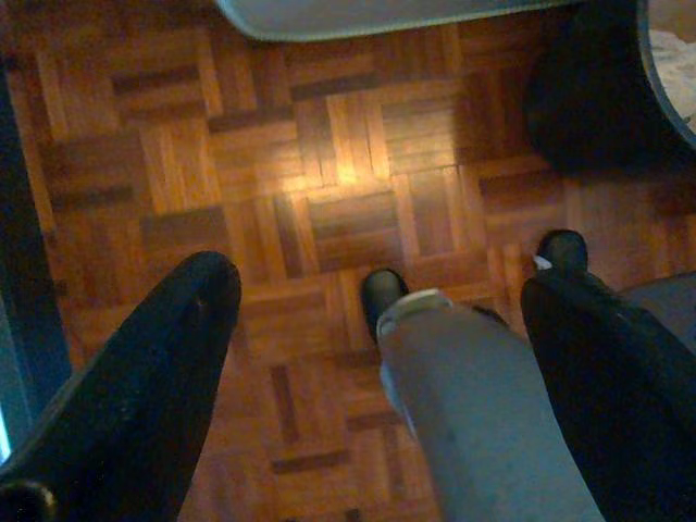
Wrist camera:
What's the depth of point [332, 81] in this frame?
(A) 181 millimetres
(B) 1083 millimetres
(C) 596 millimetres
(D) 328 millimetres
(C) 596 millimetres
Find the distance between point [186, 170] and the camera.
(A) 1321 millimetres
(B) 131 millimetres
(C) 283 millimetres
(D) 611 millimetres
(D) 611 millimetres
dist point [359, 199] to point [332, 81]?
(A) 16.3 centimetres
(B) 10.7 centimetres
(A) 16.3 centimetres
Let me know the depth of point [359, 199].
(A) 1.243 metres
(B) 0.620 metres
(B) 0.620 metres
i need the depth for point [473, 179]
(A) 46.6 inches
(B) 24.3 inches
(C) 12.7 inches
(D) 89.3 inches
(B) 24.3 inches
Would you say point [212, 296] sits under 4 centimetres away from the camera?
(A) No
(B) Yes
(A) No
